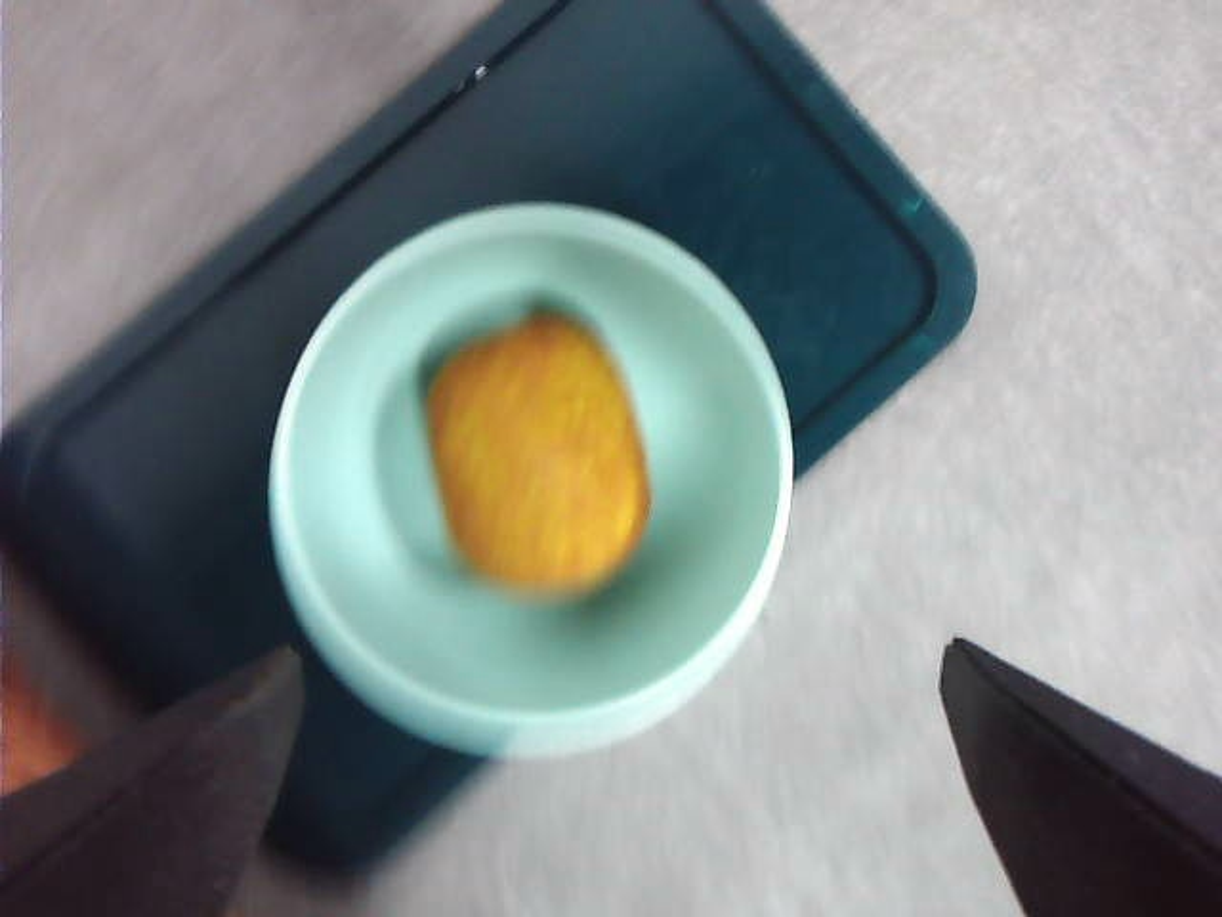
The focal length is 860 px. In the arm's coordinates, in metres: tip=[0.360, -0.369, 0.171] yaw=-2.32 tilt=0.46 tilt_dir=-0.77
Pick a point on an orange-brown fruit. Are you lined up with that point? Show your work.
Orange-brown fruit: at (535, 478)
Where the gripper would land: (626, 609)
Offset right in the picture ≈ -0.023 m
Offset up in the picture ≈ 0.033 m
Picture right, in the arm's axes = (cos(yaw), sin(yaw)) = (cos(-2.32), sin(-2.32)) = (-0.681, -0.732)
Picture up, in the arm's axes = (-sin(yaw), cos(yaw)) = (0.732, -0.681)
Move = offset right * picture right + offset up * picture up = -0.023 * (-0.681, -0.732) + 0.033 * (0.732, -0.681) = (0.040, -0.006) m
Goal = tip + move = (0.360, -0.369) + (0.040, -0.006) = (0.400, -0.375) m
Distance to move = sqrt(0.040^2 + (-0.006)^2) = 0.040 m
Lined up (within 0.02 m)? 0.040 >= 0.02, so no
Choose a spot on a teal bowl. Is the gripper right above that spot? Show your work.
Teal bowl: at (365, 631)
Where the gripper would land: (626, 609)
Offset right in the picture ≈ -0.064 m
Offset up in the picture ≈ -0.003 m
Picture right, in the arm's axes = (cos(yaw), sin(yaw)) = (cos(-2.32), sin(-2.32)) = (-0.681, -0.732)
Picture up, in the arm's axes = (-sin(yaw), cos(yaw)) = (0.732, -0.681)
Move = offset right * picture right + offset up * picture up = -0.064 * (-0.681, -0.732) + (-0.003) * (0.732, -0.681) = (0.041, 0.049) m
Goal = tip + move = (0.360, -0.369) + (0.041, 0.049) = (0.401, -0.320) m
Distance to move = sqrt(0.041^2 + 0.049^2) = 0.064 m
Lined up (within 0.02 m)? 0.064 >= 0.02, so no
